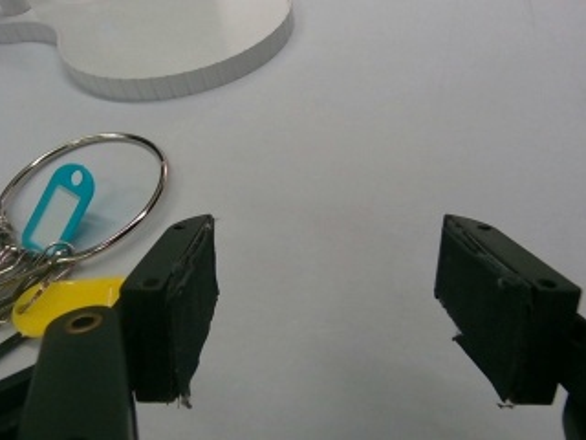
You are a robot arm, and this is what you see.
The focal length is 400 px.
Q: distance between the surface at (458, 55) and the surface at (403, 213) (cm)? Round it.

14 cm

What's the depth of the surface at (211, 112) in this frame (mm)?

236 mm

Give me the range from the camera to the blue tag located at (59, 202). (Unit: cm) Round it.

18 cm

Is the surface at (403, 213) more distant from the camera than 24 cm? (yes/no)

No

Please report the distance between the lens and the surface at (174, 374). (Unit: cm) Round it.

7 cm

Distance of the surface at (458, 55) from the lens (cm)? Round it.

25 cm

